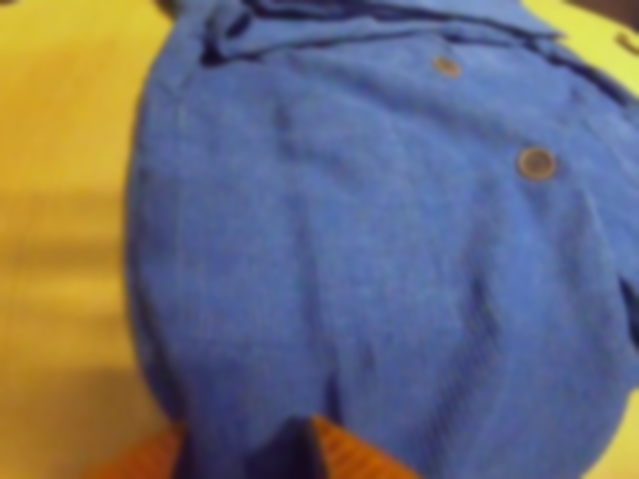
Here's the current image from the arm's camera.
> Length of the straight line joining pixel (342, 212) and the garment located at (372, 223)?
0.015m
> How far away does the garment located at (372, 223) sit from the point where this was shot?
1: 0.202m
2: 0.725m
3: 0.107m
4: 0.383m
1
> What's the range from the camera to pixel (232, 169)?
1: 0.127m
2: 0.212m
2
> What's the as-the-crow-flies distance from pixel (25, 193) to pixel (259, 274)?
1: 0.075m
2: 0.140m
2
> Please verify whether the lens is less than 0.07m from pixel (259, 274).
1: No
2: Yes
1
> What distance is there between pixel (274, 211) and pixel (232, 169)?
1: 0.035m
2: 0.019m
1
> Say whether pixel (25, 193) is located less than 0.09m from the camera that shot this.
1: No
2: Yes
1
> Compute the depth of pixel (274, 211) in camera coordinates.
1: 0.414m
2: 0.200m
2
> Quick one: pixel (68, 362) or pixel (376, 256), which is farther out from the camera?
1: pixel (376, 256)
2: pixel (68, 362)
1
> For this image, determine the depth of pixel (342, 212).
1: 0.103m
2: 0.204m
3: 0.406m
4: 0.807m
2
